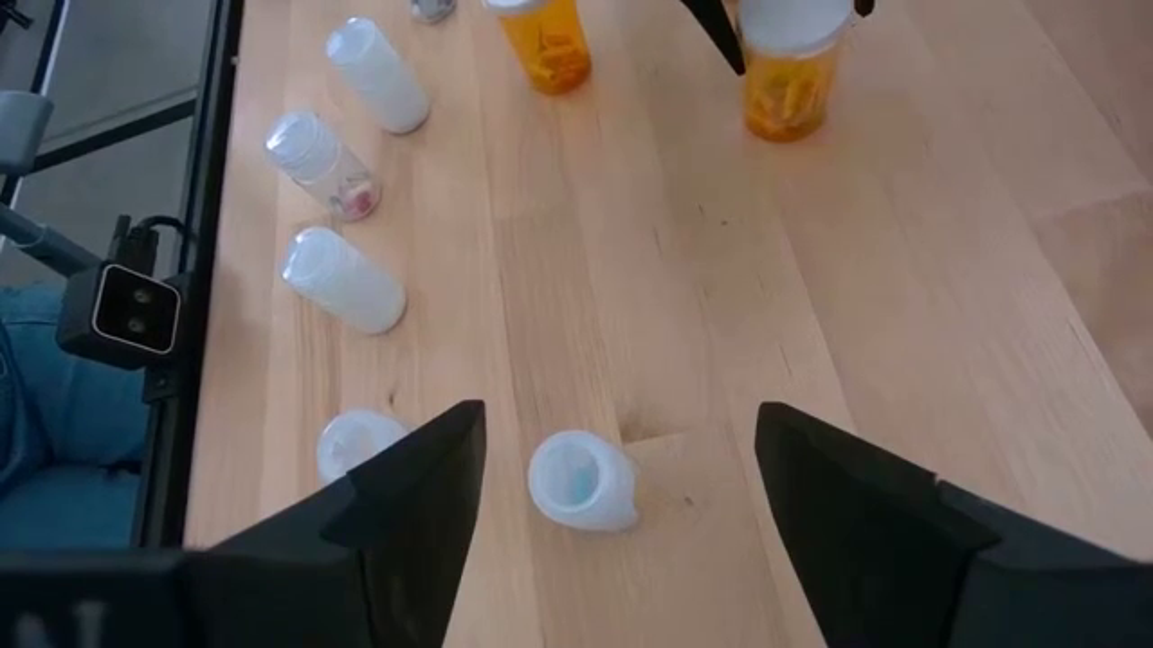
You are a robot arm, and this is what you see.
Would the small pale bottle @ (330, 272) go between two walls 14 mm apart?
No.
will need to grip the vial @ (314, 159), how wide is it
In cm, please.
3.2 cm.
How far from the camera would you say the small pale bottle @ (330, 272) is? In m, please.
0.265 m.
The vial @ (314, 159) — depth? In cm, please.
30.2 cm.
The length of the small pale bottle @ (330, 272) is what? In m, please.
0.064 m.
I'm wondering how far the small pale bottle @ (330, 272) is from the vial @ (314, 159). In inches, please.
3.0 in.
